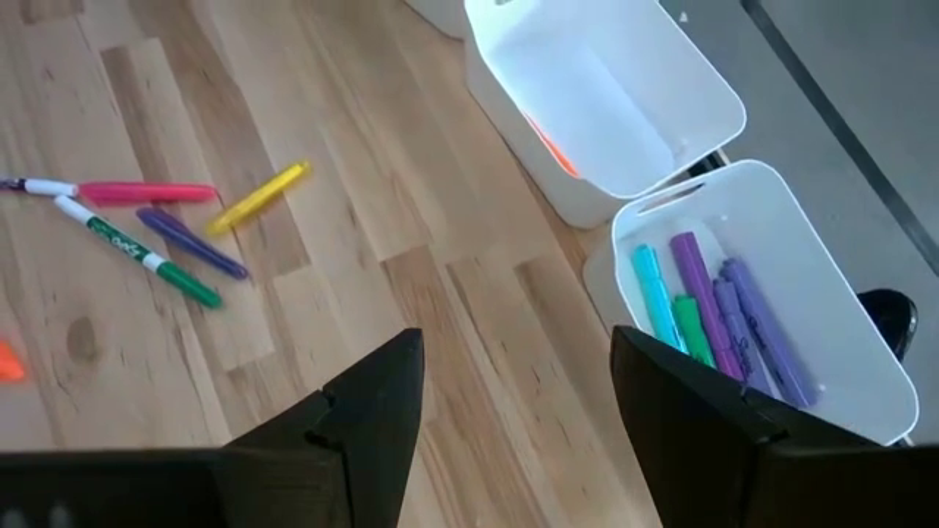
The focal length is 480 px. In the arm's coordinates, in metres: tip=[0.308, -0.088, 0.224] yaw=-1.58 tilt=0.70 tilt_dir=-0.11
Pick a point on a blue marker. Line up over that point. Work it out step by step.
Blue marker: at (656, 295)
Spot straight below the gripper: (462, 402)
Offset right in the image ≈ 0.142 m
Offset up in the image ≈ 0.077 m
Image right, in the arm's axes = (cos(yaw), sin(yaw)) = (cos(-1.58), sin(-1.58)) = (-0.009, -1.000)
Image up, in the arm's axes = (-sin(yaw), cos(yaw)) = (1.000, -0.009)
Move = offset right × image right + offset up × image up = 0.142 × (-0.009, -1.000) + 0.077 × (1.000, -0.009) = (0.076, -0.143) m
Goal = tip + move = (0.308, -0.088) + (0.076, -0.143) = (0.384, -0.231) m
Distance to move = √(0.076² + (-0.143)²) = 0.162 m
Lined up already (within 0.02 m)? 0.162 ≥ 0.02, so no
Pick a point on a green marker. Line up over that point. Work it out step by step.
Green marker: at (154, 263)
Spot straight below the gripper: (462, 402)
Offset right in the image ≈ -0.213 m
Offset up in the image ≈ 0.088 m
Image right, in the arm's axes = (cos(yaw), sin(yaw)) = (cos(-1.58), sin(-1.58)) = (-0.009, -1.000)
Image up, in the arm's axes = (-sin(yaw), cos(yaw)) = (1.000, -0.009)
Move = offset right × image right + offset up × image up = -0.213 × (-0.009, -1.000) + 0.088 × (1.000, -0.009) = (0.090, 0.212) m
Goal = tip + move = (0.308, -0.088) + (0.090, 0.212) = (0.398, 0.124) m
Distance to move = √(0.090² + 0.212²) = 0.230 m
Lined up already (within 0.02 m)? 0.230 ≥ 0.02, so no
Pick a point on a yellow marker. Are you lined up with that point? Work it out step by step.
Yellow marker: at (245, 207)
Spot straight below the gripper: (462, 402)
Offset right in the image ≈ -0.160 m
Offset up in the image ≈ 0.134 m
Image right, in the arm's axes = (cos(yaw), sin(yaw)) = (cos(-1.58), sin(-1.58)) = (-0.009, -1.000)
Image up, in the arm's axes = (-sin(yaw), cos(yaw)) = (1.000, -0.009)
Move = offset right × image right + offset up × image up = -0.160 × (-0.009, -1.000) + 0.134 × (1.000, -0.009) = (0.135, 0.159) m
Goal = tip + move = (0.308, -0.088) + (0.135, 0.159) = (0.443, 0.071) m
Distance to move = √(0.135² + 0.159²) = 0.209 m
Lined up (within 0.02 m)? 0.209 ≥ 0.02, so no
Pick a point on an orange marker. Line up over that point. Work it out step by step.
Orange marker: at (11, 367)
Spot straight below the gripper: (462, 402)
Offset right in the image ≈ -0.283 m
Offset up in the image ≈ 0.017 m
Image right, in the arm's axes = (cos(yaw), sin(yaw)) = (cos(-1.58), sin(-1.58)) = (-0.009, -1.000)
Image up, in the arm's axes = (-sin(yaw), cos(yaw)) = (1.000, -0.009)
Move = offset right × image right + offset up × image up = -0.283 × (-0.009, -1.000) + 0.017 × (1.000, -0.009) = (0.020, 0.283) m
Goal = tip + move = (0.308, -0.088) + (0.020, 0.283) = (0.328, 0.195) m
Distance to move = √(0.020² + 0.283²) = 0.284 m
Lined up already (within 0.02 m)? 0.284 ≥ 0.02, so no
